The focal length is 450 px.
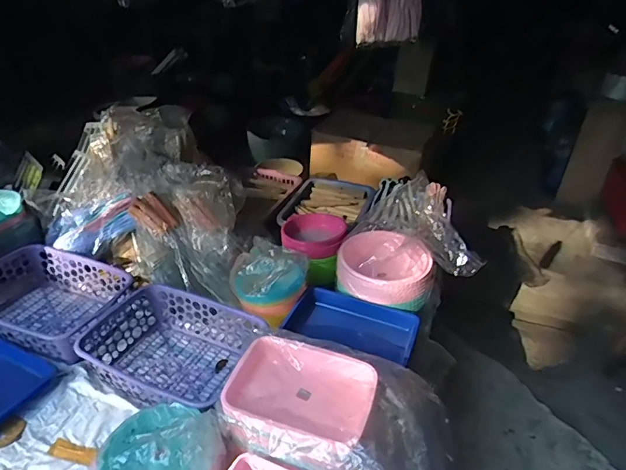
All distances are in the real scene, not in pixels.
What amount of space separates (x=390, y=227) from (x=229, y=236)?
532 millimetres

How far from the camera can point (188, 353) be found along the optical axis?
4.256ft

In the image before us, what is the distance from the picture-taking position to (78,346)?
44.66 inches

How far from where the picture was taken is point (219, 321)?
1350 mm

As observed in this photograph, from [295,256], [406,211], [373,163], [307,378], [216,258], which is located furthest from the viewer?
[373,163]

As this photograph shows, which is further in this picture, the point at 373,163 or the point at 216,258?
the point at 373,163

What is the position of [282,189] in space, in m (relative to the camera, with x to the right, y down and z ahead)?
(-0.130, -0.192, 1.892)

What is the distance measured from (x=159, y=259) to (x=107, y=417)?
0.494 m

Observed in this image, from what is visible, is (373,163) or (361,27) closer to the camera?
(361,27)

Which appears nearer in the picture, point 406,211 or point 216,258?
point 216,258

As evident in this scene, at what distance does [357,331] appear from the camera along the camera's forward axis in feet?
4.167

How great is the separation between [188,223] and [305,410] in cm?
73.7

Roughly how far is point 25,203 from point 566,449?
2.027 metres

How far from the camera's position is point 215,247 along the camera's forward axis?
143.0 centimetres

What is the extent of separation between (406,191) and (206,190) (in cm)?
77.9

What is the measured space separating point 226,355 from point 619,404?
148.4 cm

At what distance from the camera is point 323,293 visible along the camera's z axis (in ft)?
4.353

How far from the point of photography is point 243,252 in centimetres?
139.9

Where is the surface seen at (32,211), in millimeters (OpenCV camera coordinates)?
(-966, -79, 1534)

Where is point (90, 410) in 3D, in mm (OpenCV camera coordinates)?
(-560, 441, 1122)

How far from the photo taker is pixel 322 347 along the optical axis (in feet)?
3.516

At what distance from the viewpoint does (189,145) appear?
5.789 feet

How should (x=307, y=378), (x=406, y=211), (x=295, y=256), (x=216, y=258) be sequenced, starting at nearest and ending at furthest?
1. (x=307, y=378)
2. (x=295, y=256)
3. (x=216, y=258)
4. (x=406, y=211)
